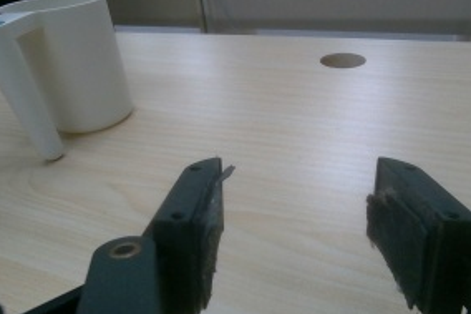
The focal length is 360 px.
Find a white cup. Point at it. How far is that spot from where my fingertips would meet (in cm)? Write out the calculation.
Where the fingertips would meet: pixel (294, 181), depth ≈ 11.2 cm
White cup: pixel (48, 52), depth ≈ 25.4 cm
Forward = object depth - fingertip depth = 25.4 - 11.2 = 14.2 cm
Right of the fingertips ≈ -16.3 cm
Down from the fingertips ≈ -8.3 cm
Total distance = sqrt(forward^2 + right^2 + down^2) = sqrt(14.2^2 + (-16.3)^2 + (-8.3)^2) = 23.2 cm
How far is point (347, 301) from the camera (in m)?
0.157
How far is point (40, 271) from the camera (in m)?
0.184
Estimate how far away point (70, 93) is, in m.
0.276
